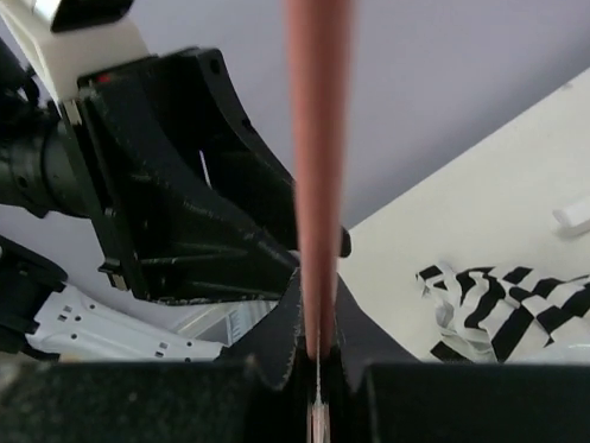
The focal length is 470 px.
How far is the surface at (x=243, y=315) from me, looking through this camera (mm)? Looks like 792 millimetres.
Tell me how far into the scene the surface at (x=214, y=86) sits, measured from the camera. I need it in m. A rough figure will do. 0.21 metres.
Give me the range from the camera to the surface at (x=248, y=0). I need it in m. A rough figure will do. Maybe 0.59 metres.
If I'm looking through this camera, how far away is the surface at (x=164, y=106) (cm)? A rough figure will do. Maybe 20 centimetres.
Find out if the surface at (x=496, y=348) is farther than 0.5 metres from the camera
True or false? false
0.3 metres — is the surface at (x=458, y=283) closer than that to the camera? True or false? false
